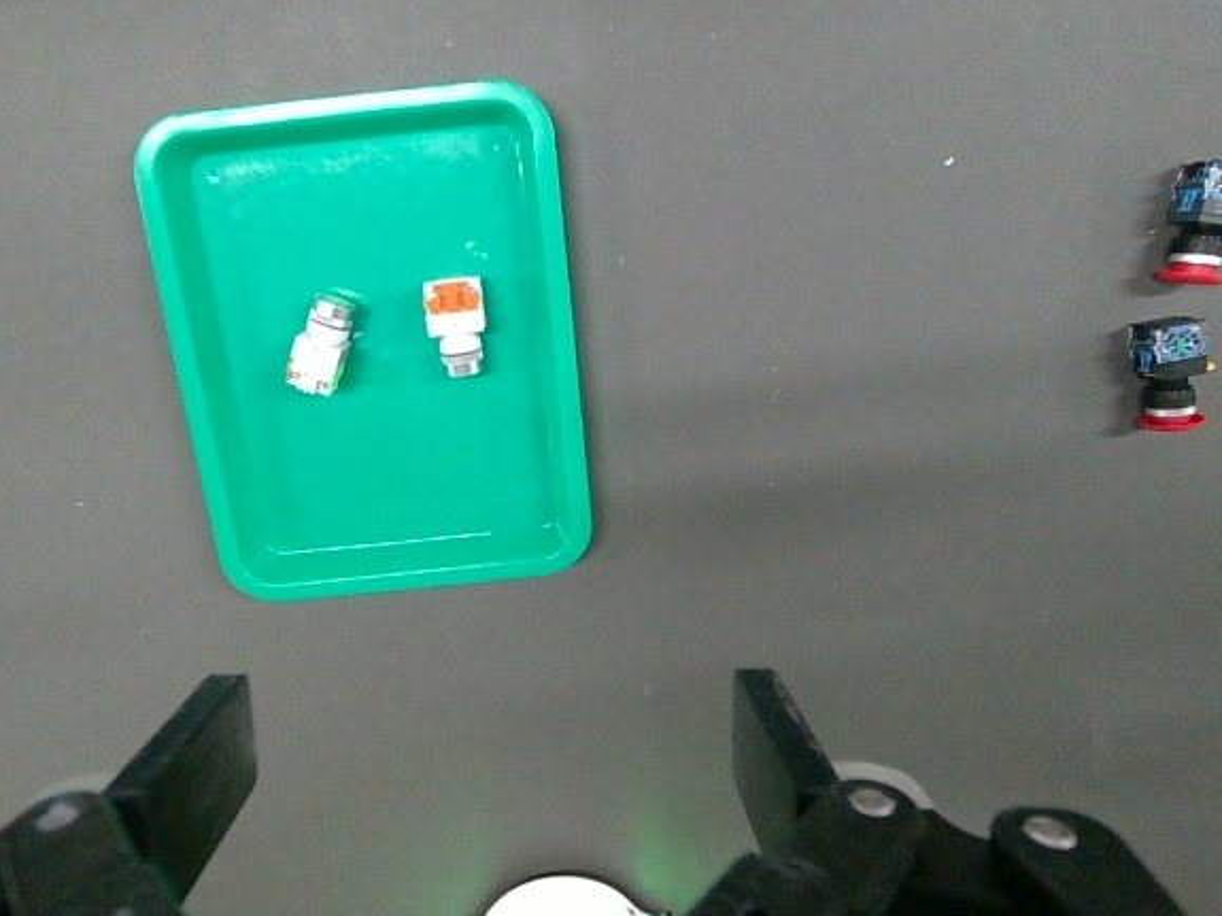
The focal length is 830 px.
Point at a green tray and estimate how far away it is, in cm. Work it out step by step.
Position in the image: (417, 479)
Opposite edges: (339, 99), (392, 589)
Size in the image = √((392 − 339)² + (589 − 99)²) = 493 px
Actual size ≈ 33.0 cm
Distance = focal length × actual size / size in the image = 830 × 33.0 / 493 = 55.6 cm
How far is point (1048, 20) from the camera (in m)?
0.523
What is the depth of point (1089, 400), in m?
0.590
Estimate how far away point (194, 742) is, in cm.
12.7
